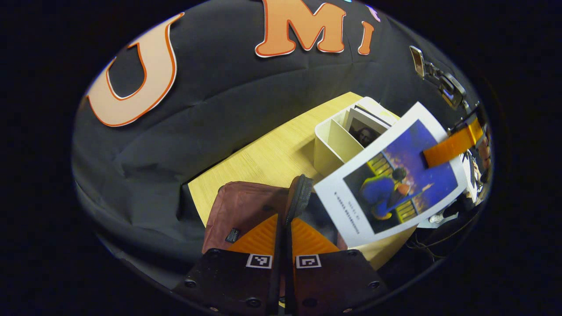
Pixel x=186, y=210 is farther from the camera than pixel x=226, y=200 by 8.5 centimeters.
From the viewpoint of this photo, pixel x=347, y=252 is 6.3 centimeters away.
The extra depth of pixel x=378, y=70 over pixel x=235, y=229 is 31.9 centimeters.
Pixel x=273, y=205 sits 35.9 centimeters from the camera.
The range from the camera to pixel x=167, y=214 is 36.0 centimeters.
